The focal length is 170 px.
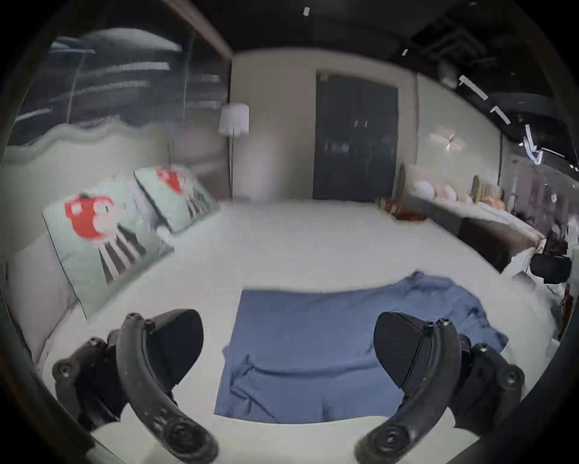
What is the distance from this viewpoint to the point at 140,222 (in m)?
0.460

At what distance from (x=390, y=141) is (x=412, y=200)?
1.061m

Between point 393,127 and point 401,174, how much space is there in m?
0.844

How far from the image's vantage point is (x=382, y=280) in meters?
0.434

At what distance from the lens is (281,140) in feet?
7.963

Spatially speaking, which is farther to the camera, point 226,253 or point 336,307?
point 226,253

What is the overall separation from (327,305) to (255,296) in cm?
17.1

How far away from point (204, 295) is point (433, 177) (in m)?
3.511

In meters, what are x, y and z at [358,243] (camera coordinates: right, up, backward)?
(0.269, -0.048, -0.640)

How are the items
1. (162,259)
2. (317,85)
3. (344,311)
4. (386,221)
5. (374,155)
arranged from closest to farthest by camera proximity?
(344,311)
(162,259)
(386,221)
(317,85)
(374,155)

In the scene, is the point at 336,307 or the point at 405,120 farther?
the point at 405,120

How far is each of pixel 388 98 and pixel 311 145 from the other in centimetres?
166.0

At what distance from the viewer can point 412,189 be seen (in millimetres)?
2336

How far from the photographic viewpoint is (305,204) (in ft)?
3.808

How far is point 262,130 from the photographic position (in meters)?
2.364

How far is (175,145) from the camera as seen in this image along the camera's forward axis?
122.6cm

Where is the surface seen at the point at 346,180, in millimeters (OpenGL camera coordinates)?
(927, 849, -2666)

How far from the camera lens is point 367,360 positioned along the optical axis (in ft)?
0.753

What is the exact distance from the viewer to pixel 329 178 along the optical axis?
2665 mm

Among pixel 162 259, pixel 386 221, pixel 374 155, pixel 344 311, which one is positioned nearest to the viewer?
pixel 344 311

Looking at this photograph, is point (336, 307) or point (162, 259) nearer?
point (336, 307)

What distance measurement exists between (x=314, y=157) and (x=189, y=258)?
2481 mm

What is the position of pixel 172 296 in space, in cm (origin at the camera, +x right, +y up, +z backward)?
(-30.4, -16.9, -35.9)
